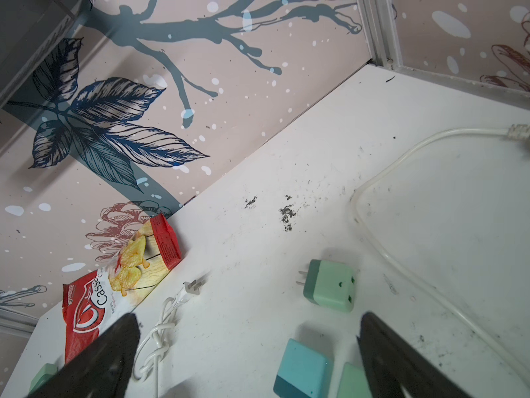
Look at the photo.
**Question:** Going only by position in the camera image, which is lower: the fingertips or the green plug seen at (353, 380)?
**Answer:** the green plug seen at (353, 380)

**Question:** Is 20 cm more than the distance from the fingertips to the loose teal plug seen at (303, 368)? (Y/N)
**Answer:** Y

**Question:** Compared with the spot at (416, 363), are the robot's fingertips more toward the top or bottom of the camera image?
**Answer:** top

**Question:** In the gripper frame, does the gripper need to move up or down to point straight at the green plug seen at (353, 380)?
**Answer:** down

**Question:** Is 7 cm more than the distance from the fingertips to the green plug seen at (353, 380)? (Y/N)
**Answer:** N

